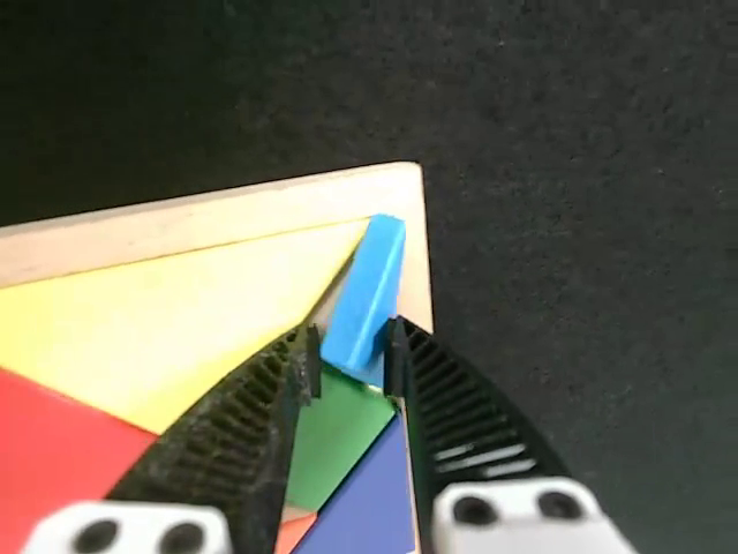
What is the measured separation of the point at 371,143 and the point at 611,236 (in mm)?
84

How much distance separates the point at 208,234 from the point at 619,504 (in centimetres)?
18.8

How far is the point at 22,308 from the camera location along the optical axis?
11.2 centimetres

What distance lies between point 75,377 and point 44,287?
0.022 meters

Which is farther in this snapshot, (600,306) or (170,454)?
(600,306)

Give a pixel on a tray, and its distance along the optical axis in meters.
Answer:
(173,214), 0.115 meters

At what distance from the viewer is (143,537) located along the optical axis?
72mm

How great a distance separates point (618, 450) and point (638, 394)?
0.077 ft

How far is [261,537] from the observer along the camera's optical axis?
0.282ft

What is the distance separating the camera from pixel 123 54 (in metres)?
0.106

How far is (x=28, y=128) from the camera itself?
0.105 meters

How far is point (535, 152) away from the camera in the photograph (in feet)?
0.472

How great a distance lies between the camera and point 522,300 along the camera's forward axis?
15.8cm

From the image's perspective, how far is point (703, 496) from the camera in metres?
0.223

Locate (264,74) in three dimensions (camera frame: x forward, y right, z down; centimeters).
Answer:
(11.6, -2.1, -4.3)

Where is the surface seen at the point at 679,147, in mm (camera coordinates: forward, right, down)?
(160, 97, -37)

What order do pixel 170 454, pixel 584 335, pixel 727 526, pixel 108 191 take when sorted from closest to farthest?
1. pixel 170 454
2. pixel 108 191
3. pixel 584 335
4. pixel 727 526

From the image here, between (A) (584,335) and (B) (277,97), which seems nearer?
(B) (277,97)
